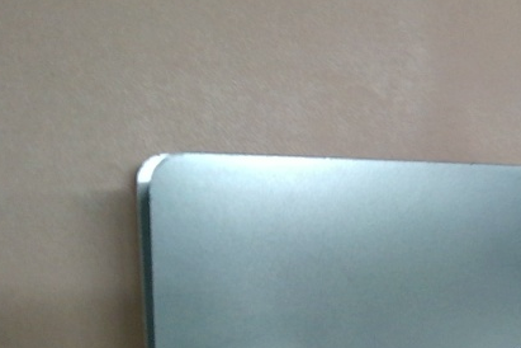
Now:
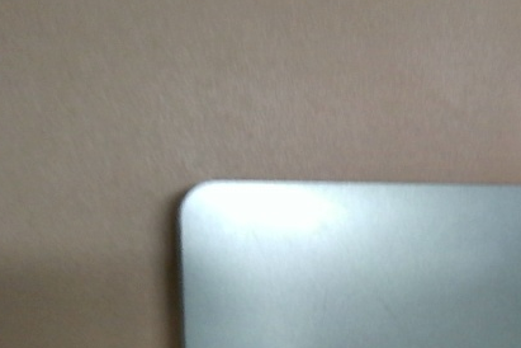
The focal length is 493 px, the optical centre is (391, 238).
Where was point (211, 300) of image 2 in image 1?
[167, 253]
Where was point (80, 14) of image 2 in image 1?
[58, 26]
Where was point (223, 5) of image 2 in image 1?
[175, 17]
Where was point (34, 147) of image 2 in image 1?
[23, 129]
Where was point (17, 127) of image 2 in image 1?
[9, 113]
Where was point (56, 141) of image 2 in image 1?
[40, 124]
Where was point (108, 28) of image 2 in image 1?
[81, 36]
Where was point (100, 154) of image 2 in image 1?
[75, 135]
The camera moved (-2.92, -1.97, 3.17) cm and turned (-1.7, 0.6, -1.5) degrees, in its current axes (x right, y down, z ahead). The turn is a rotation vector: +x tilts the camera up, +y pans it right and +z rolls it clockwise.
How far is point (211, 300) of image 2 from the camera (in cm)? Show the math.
Same point in image 1: (167, 253)
Lens distortion: small
Without the rotation = (167, 253) rotated by (1.7, -0.6, 1.5) degrees = (161, 232)
Disparity in y = 232 - 300 = -68 px
Pixels from centre = 232 - 238 = -6 px
Depth = (focal length × move down - pixels from centre × move ahead) / disparity = (493 × (-1.97) - (-6) × 3.17) / (-68) = (-971.21 - (-19.02)) / (-68) = -952.19 / (-68) = 14.0 cm
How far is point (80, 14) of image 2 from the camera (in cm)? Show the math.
Same point in image 1: (58, 26)
Lens distortion: small
Without the rotation = (58, 26) rotated by (1.7, -0.6, 1.5) degrees = (52, -2)
Disparity in x = 52 - 80 = -28 px
Pixels from centre = 52 - 391 = -339 px
Depth = (focal length × move right - pixels from centre × move ahead) / disparity = (493 × (-2.92) - (-339) × 3.17) / (-28) = (-1439.56 - (-1074.63)) / (-28) = -364.93 / (-28) = 13.0 cm
